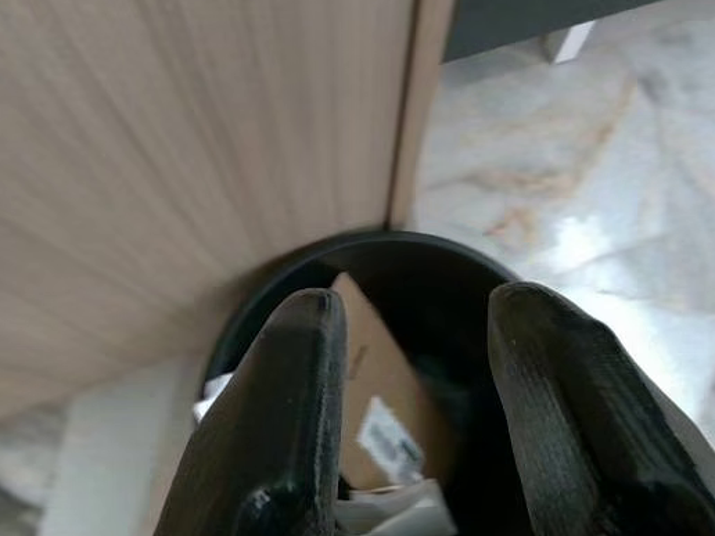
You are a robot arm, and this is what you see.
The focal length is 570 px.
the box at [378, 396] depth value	494 mm
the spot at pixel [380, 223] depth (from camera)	503 mm
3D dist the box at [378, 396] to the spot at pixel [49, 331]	270 mm
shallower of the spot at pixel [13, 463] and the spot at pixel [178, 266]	The spot at pixel [178, 266]
